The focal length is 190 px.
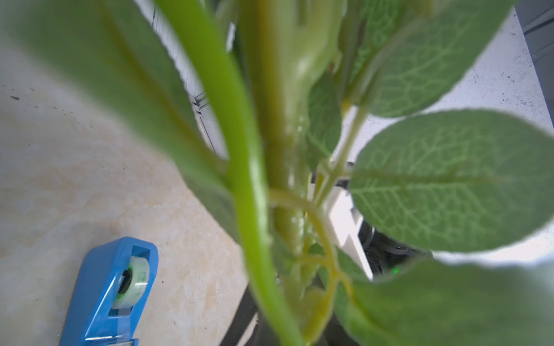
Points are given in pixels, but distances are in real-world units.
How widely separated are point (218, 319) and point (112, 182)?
0.986 feet

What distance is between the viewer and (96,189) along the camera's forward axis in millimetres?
261

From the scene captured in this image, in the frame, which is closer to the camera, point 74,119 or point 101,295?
point 101,295

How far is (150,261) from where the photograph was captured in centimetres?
24.0

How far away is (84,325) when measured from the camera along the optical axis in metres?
0.179

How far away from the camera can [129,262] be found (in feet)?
0.705

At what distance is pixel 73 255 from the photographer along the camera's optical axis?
21.4cm

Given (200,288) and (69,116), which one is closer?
(69,116)

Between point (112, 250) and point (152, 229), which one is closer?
point (112, 250)

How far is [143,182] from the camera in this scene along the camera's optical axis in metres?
0.335

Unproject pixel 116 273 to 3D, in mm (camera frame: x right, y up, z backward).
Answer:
(-172, -93, -202)

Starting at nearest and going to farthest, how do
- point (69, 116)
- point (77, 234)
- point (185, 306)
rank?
point (77, 234), point (69, 116), point (185, 306)

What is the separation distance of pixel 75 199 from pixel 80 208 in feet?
0.038

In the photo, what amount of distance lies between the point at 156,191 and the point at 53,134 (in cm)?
14.7

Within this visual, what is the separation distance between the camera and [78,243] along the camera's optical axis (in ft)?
0.729

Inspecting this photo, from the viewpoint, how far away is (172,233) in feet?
1.160

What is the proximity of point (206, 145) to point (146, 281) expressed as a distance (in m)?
0.232

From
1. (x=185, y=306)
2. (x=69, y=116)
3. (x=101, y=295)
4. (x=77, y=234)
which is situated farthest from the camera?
(x=185, y=306)

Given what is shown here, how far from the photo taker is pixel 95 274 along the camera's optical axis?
203 millimetres

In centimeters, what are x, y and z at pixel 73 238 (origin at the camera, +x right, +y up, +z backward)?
(-23.6, -6.3, -22.0)

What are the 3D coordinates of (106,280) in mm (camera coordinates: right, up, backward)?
(-176, -96, -196)

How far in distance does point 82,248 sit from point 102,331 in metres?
0.093

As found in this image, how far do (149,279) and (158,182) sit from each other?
0.189 metres
